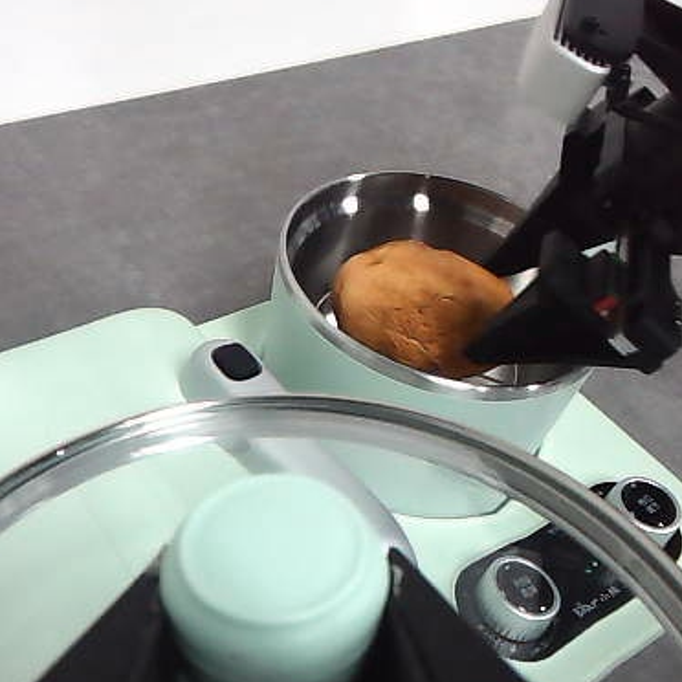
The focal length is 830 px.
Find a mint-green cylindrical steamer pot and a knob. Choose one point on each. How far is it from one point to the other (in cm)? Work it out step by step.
Mint-green cylindrical steamer pot: at (362, 211), depth ≈ 42.7 cm
Knob: at (516, 596), depth ≈ 34.7 cm
Offset across the image ≈ 18.5 cm
Depth offset = 42.7 - 34.7 = 8.0 cm
Straight-line distance = sqrt(offset across the image^2 + depth offset^2) = sqrt(18.5^2 + 8.0^2) = 20.2 cm
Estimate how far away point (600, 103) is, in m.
0.343
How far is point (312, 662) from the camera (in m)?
0.099
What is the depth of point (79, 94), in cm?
69.4
